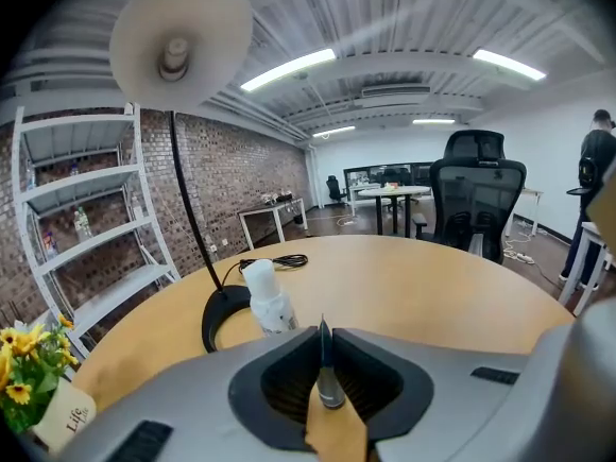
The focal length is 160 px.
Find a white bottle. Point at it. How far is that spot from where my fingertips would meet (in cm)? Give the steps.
Where the fingertips would meet: pixel (333, 318), depth ≈ 11.0 cm
White bottle: pixel (263, 295), depth ≈ 13.6 cm
Forward = object depth − fingertip depth = 13.6 − 11.0 = 2.6 cm
Right of the fingertips ≈ -6.0 cm
Down from the fingertips ≈ -0.8 cm
Straight-line distance = √(forward² + right² + down²) = √(2.6² + (-6.0)² + (-0.8)²) = 6.6 cm
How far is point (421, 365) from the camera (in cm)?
5.9
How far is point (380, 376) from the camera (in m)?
0.066
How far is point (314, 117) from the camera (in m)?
3.514
